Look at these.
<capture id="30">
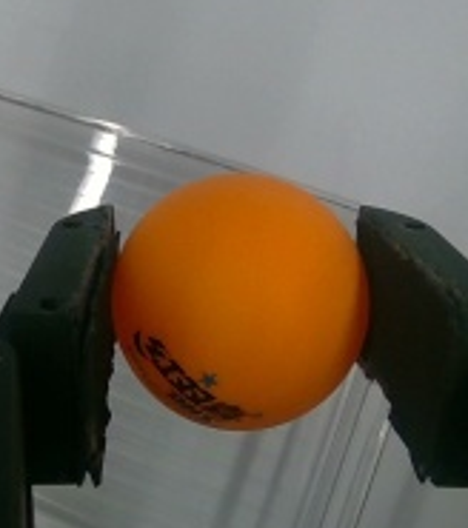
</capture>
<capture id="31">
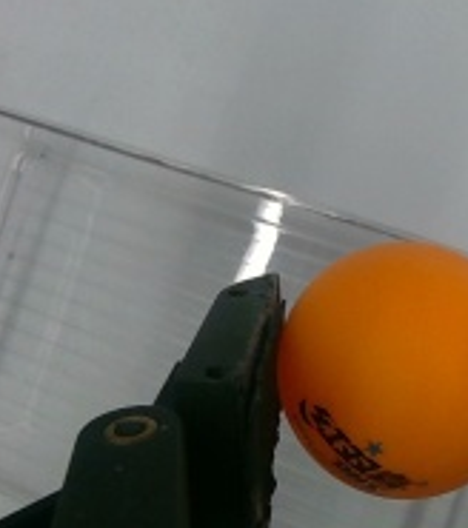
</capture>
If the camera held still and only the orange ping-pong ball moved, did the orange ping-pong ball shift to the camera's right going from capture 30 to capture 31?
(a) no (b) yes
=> (b) yes
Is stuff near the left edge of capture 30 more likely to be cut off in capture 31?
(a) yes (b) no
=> (b) no
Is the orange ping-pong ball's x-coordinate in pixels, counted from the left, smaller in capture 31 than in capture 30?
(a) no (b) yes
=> (a) no
